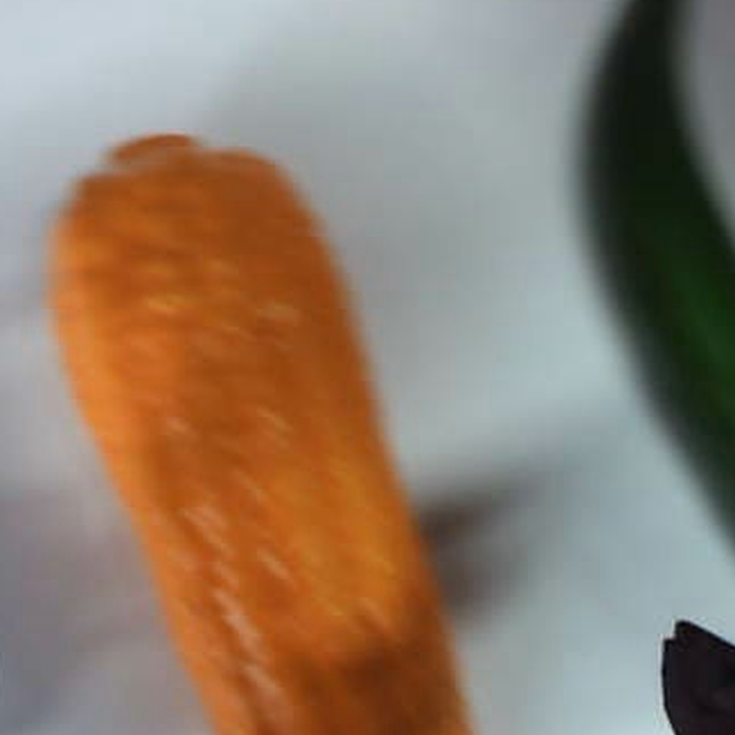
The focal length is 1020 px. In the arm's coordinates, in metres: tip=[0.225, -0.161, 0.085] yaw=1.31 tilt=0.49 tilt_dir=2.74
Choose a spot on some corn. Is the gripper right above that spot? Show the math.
Corn: pixel (269, 524)
Going straight down, the gripper lands at: (321, 654)
Error right in the picture ≈ -0.008 m
Error up in the picture ≈ 0.019 m
Picture right, in the arm's axes = (cos(yaw), sin(yaw)) = (cos(1.31), sin(1.31)) = (0.258, 0.966)
Picture up, in the arm's axes = (-sin(yaw), cos(yaw)) = (-0.966, 0.258)
Move = error right × picture right + error up × picture up = -0.008 × (0.258, 0.966) + 0.019 × (-0.966, 0.258) = (-0.020, -0.003) m
Goal = tip + move = (0.225, -0.161) + (-0.020, -0.003) = (0.205, -0.164) m
Distance to move = √((-0.020)² + (-0.003)²) = 0.02022 m
Lined up (within 0.02 m)? 0.02022 ≥ 0.02, so no
